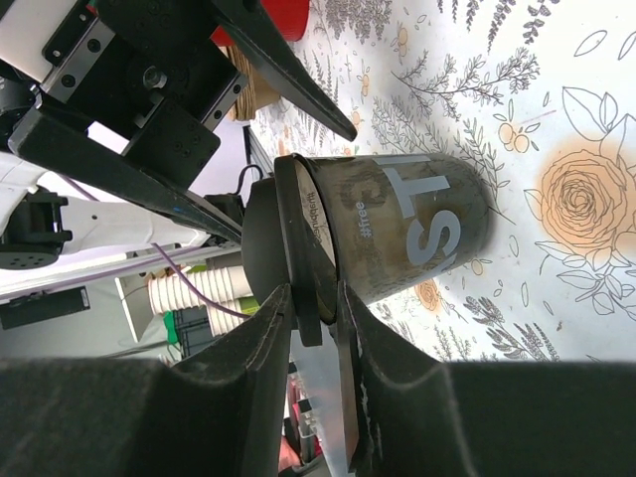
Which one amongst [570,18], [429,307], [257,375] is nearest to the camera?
[257,375]

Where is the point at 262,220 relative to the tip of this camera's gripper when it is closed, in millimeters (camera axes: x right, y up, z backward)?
(-22, 29, -18)

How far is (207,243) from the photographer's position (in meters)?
0.621

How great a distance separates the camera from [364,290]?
0.175m

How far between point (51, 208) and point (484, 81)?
496 millimetres

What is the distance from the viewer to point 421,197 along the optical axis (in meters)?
0.184

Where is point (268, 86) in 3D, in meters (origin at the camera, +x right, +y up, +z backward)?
(-0.068, 0.215, -0.536)

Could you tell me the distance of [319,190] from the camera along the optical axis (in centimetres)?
16.4

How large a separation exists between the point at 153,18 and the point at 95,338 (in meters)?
3.605

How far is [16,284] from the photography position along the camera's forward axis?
0.848m

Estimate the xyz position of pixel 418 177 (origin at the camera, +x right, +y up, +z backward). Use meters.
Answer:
(0.049, 0.032, -0.189)

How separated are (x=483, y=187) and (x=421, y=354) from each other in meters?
0.147

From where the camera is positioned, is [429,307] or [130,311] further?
[130,311]

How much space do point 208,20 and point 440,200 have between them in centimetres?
14.9

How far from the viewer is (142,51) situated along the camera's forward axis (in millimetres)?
186

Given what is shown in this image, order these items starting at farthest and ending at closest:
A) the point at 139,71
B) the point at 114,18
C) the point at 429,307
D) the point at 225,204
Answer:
the point at 225,204
the point at 429,307
the point at 139,71
the point at 114,18

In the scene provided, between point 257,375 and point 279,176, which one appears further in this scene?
point 279,176

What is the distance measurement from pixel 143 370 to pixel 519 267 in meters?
0.195

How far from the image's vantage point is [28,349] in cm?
306.0

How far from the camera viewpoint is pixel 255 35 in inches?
7.38

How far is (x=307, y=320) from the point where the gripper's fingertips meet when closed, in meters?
0.015

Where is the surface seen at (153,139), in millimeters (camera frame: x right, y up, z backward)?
(-92, 57, -216)

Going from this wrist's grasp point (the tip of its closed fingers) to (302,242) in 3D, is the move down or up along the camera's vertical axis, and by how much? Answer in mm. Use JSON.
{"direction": "up", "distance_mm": 19}

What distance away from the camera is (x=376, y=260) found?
0.172 metres

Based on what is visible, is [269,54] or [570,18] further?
[269,54]

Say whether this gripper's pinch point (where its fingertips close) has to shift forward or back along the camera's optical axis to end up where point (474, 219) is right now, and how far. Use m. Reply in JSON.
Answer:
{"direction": "forward", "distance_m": 0.049}

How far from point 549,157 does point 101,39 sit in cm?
20.5
